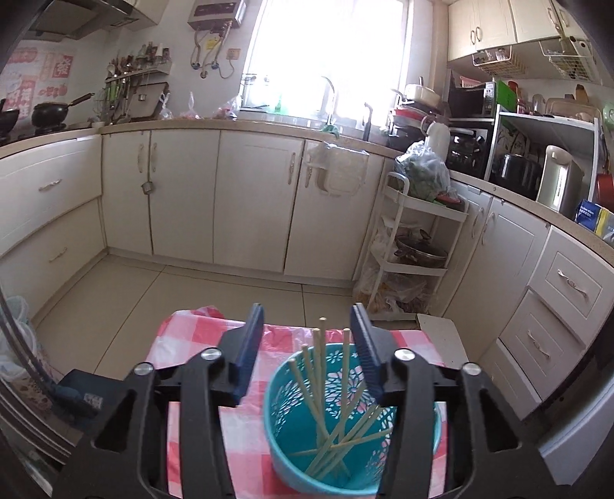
How far away does point (146, 207) sit from the point where this was shot? Tell me briefly.
Roughly 109.8 cm.
How far is point (271, 286) located from point (386, 182)? Tell me briefly.
Roughly 86.2 cm in a straight line.
Where along the depth axis is point (183, 160), counting from the camera? Answer in a sentence.
Its depth is about 102.8 cm.
Is point (196, 133) nearer to the point the photo was taken from than point (271, 286)?
Yep.
Estimate the real-world distance between point (103, 287) and point (146, 207). Tell me briefly.
~53.6 cm
